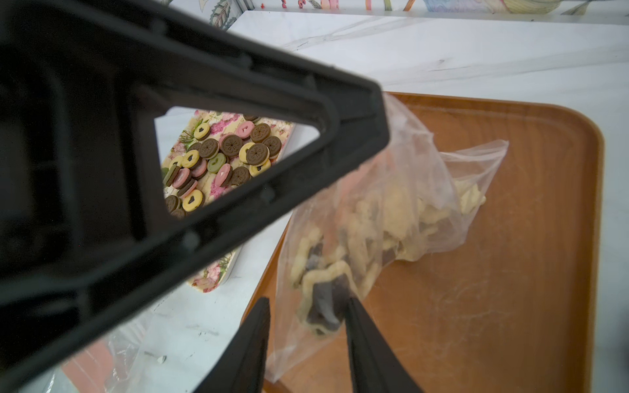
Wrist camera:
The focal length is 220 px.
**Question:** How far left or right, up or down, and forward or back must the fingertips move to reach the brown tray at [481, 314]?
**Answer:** 126 mm right, 60 mm down, 43 mm forward

